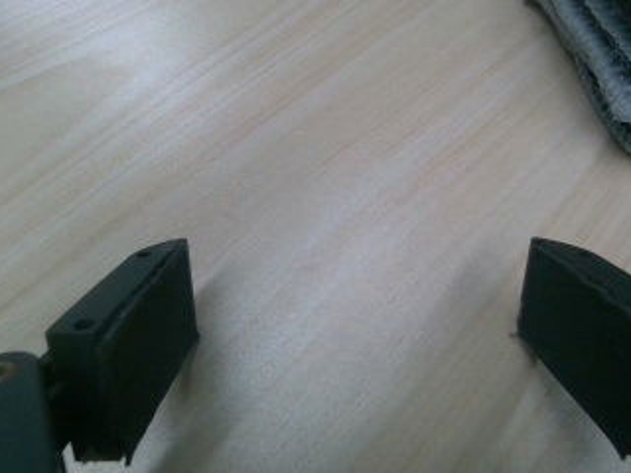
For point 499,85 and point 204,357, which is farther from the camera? point 499,85
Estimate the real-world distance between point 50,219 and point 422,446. 0.110 metres
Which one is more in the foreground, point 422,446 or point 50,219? point 422,446
